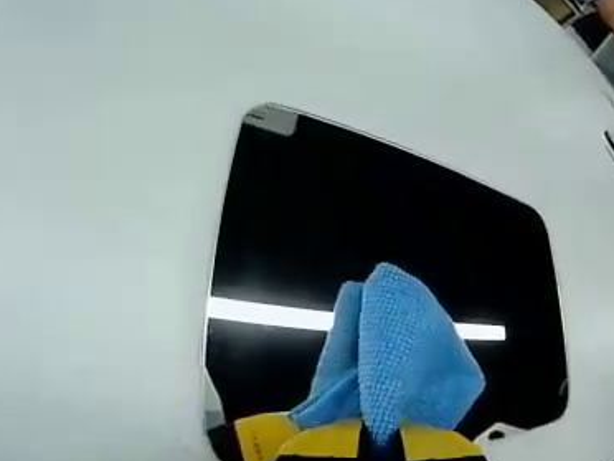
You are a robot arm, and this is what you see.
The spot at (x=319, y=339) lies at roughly 13.3cm from the camera.
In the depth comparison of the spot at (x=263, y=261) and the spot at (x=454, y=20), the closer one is the spot at (x=263, y=261).
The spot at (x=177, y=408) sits 10.9cm from the camera.
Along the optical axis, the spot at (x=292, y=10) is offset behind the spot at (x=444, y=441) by 13.5cm.
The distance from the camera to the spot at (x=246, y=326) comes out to 12.7cm.
